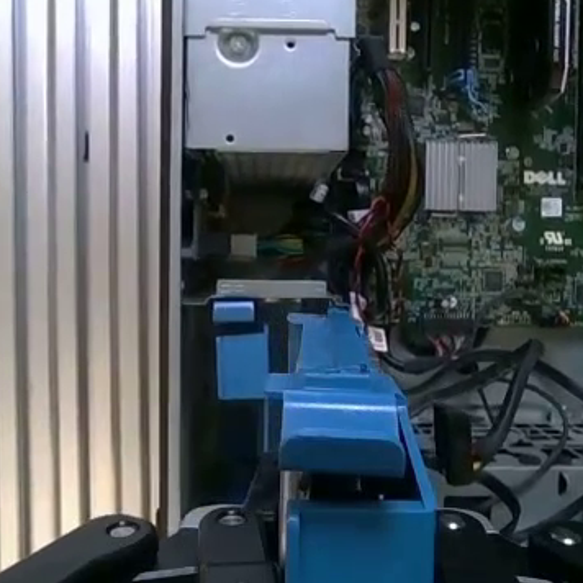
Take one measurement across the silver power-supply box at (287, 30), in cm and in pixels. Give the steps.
Real span ≈ 6.4 cm
Opposite edges: (185, 30), (354, 30)
Span in pixels = 354 - 185 = 169 px
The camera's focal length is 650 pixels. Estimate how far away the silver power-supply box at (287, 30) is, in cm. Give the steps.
Depth = focal length × real span / span in pixels = 650 × 6.4 / 169 = 24.6 cm
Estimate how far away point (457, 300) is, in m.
0.399
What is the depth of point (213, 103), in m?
0.246
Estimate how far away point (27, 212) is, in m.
0.408
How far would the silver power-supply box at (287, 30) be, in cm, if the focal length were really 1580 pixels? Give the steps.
Depth = focal length × real span / span in pixels = 1580 × 6.4 / 169 = 59.8 cm
